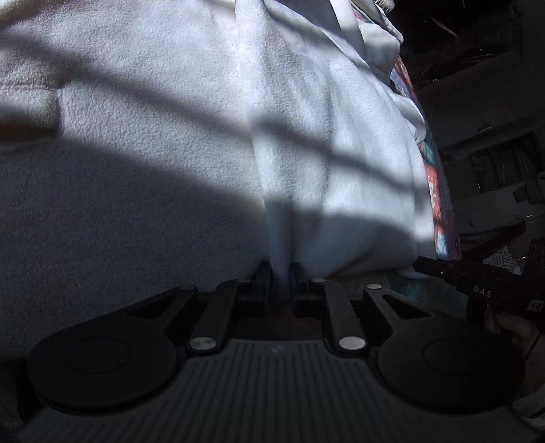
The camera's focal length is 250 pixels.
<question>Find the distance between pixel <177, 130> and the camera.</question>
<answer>4.3 inches</answer>
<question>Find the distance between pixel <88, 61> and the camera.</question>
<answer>3.1 inches</answer>
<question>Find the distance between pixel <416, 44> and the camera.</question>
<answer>50.6 inches</answer>
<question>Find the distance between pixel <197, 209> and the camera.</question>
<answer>4.5 inches</answer>
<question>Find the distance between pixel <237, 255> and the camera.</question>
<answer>5.0 inches</answer>
